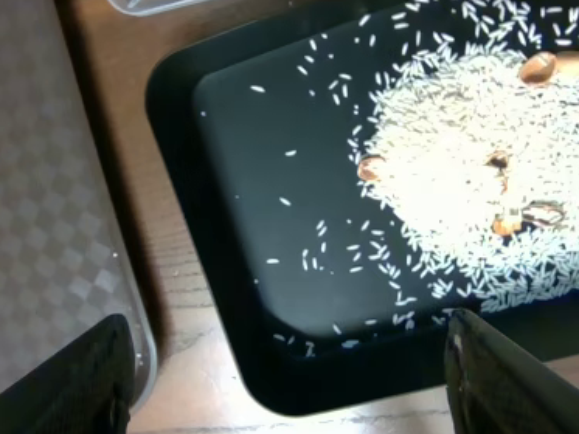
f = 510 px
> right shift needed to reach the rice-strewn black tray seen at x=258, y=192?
no
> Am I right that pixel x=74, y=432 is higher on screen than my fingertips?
no
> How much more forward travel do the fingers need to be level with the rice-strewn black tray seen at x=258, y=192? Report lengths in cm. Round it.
17 cm
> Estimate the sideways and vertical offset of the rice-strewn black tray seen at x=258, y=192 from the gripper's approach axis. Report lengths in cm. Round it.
1 cm left, 5 cm down
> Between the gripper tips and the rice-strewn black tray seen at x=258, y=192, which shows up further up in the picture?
the rice-strewn black tray seen at x=258, y=192
